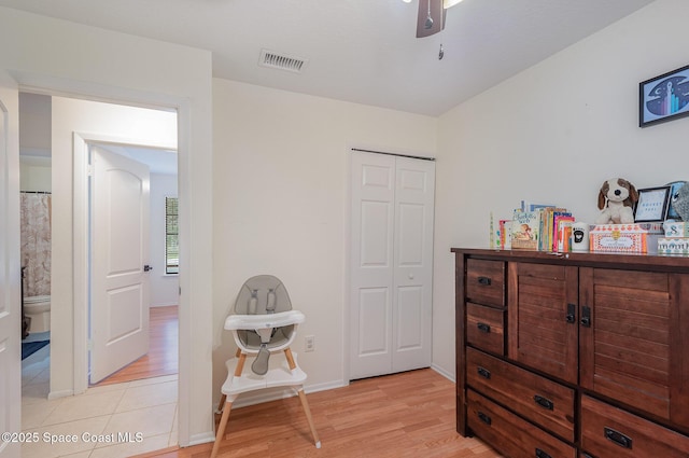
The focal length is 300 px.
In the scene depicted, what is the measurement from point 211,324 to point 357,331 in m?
1.32

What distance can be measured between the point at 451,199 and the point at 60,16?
3.00 m

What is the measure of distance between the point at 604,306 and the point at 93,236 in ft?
11.9

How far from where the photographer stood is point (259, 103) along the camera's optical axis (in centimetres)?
246

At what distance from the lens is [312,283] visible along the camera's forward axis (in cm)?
263

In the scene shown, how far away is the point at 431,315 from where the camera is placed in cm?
310

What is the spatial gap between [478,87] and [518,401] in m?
2.26

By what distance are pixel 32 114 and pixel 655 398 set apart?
4863 millimetres

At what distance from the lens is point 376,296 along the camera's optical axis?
286 centimetres

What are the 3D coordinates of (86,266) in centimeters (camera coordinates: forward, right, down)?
(256, -218, 32)

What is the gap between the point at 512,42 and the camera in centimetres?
187

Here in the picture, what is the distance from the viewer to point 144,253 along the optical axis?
3391 mm

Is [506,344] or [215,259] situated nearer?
[506,344]

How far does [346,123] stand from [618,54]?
72.6 inches

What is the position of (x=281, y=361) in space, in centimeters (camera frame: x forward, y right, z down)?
(232, -48, 102)

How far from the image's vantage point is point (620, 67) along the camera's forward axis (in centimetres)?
167

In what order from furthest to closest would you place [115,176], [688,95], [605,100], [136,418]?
[115,176]
[136,418]
[605,100]
[688,95]

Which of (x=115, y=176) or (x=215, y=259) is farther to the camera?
(x=115, y=176)

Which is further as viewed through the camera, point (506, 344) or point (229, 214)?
point (229, 214)

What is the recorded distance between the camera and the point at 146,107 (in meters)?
1.93

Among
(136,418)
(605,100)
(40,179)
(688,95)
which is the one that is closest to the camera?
(688,95)

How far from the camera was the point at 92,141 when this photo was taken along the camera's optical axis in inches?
99.7

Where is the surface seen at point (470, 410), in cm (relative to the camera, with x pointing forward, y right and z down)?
(199, 83, 119)
